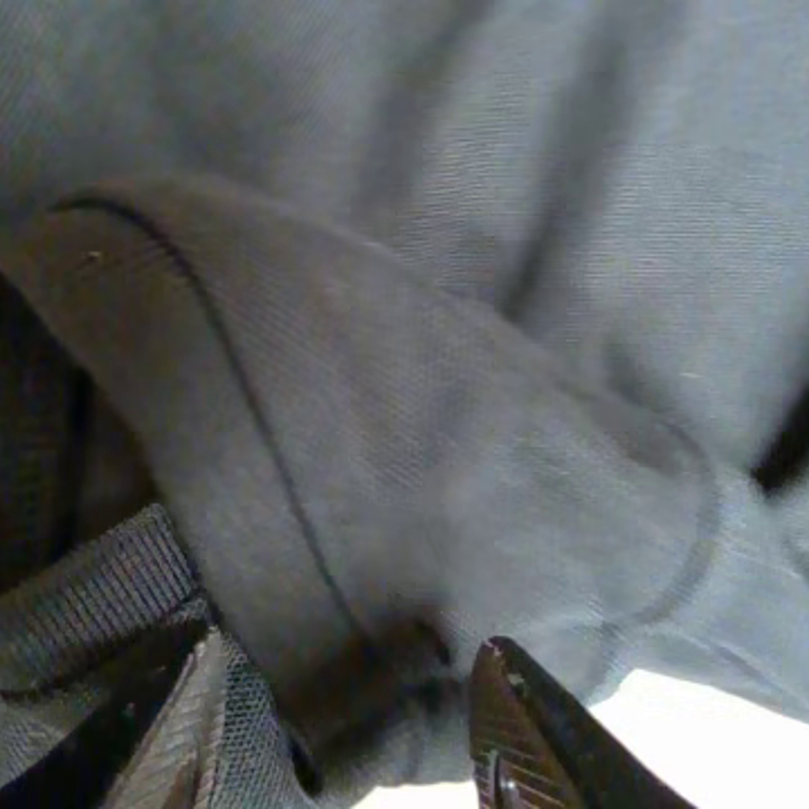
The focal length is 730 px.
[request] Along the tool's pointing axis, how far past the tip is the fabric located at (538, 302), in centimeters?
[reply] 5.5 cm
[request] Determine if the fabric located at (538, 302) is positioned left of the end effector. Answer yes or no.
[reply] no
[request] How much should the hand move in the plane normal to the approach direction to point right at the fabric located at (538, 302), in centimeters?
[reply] right by 3.4 cm; up by 3.2 cm
